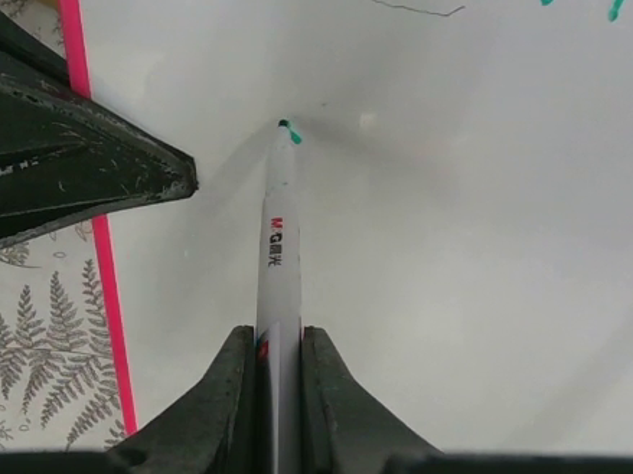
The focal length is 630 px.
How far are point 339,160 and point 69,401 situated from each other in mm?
217

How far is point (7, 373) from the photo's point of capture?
32.5cm

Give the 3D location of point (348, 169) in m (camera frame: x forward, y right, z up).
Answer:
(0.203, 0.010, 0.022)

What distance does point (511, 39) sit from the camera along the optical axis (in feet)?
0.58

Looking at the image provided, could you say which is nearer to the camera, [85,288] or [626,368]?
[626,368]

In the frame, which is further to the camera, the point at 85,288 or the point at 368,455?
the point at 85,288

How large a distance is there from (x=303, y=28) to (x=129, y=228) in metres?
0.09

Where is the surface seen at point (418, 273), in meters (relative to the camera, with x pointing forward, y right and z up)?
(0.227, 0.036, -0.013)

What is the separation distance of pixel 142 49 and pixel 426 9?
0.08 meters

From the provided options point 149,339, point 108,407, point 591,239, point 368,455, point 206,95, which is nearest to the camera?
point 368,455

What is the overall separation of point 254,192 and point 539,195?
0.09 meters

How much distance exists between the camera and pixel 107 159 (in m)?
0.19

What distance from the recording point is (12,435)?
1.046 feet

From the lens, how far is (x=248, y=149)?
0.648 ft

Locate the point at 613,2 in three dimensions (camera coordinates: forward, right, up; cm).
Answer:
(17.1, 7.8, 6.2)

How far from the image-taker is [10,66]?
0.17 meters

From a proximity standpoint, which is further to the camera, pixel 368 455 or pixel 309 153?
pixel 309 153

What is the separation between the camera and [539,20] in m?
0.17

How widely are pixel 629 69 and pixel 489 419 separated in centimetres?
16.1

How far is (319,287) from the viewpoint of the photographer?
0.23m

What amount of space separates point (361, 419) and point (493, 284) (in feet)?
0.50

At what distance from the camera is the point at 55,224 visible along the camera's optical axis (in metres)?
0.20

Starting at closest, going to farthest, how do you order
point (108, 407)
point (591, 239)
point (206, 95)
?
1. point (206, 95)
2. point (591, 239)
3. point (108, 407)
